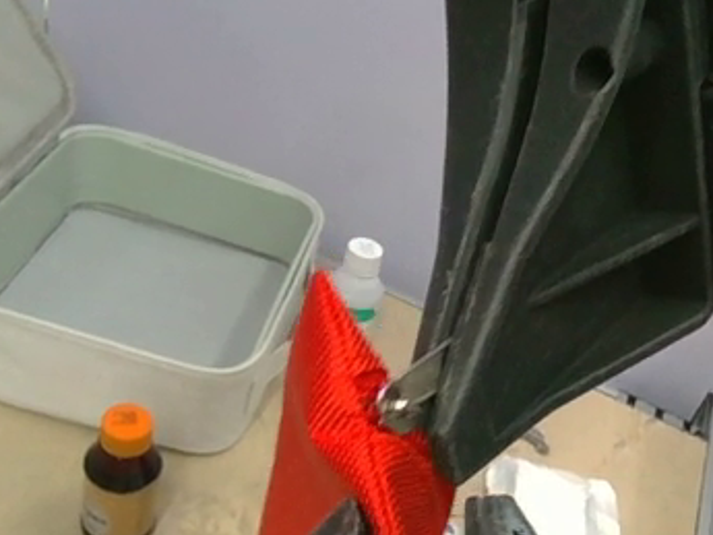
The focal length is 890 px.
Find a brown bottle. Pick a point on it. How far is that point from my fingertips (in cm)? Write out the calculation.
Where the fingertips would meet: at (431, 516), depth: about 14.8 cm
Brown bottle: at (120, 465), depth: about 51.3 cm
Ahead = object depth - fingertip depth = 51.3 - 14.8 = 36.5 cm
Right of the fingertips: about -19.9 cm
Down from the fingertips: about 3.3 cm
Distance = sqrt(ahead^2 + right^2 + down^2) = sqrt(36.5^2 + (-19.9)^2 + 3.3^2) = 41.7 cm
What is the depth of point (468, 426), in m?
0.165
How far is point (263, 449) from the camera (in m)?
0.655
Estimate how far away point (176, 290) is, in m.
0.743
